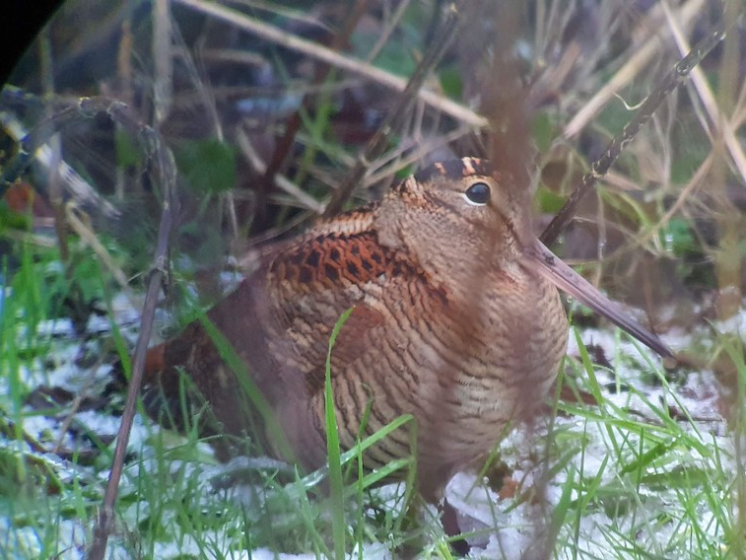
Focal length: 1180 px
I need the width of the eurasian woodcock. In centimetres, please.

12.1 centimetres or so.

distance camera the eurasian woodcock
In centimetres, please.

Its depth is about 48.8 centimetres.

